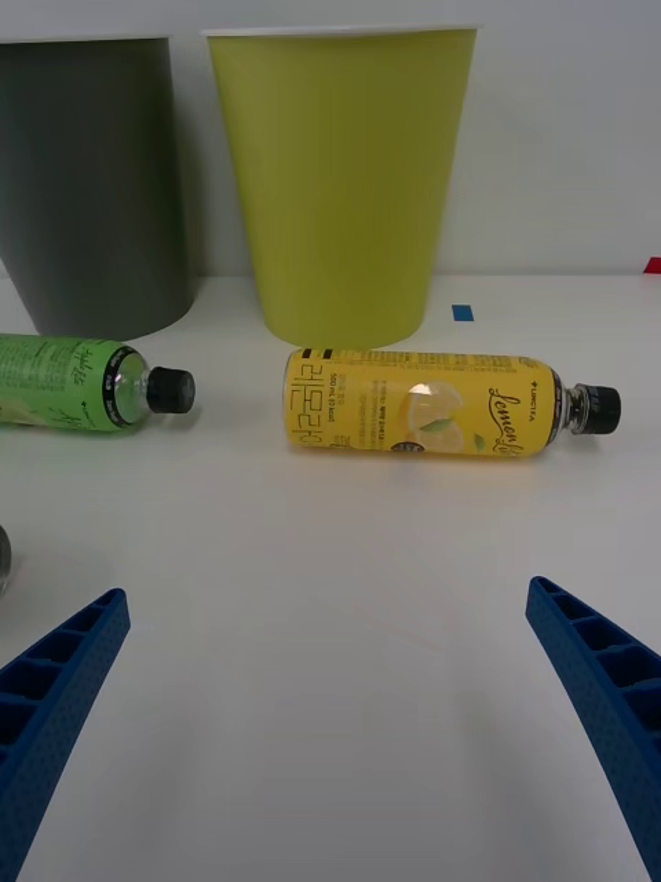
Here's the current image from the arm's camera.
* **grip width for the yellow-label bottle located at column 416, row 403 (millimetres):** 61
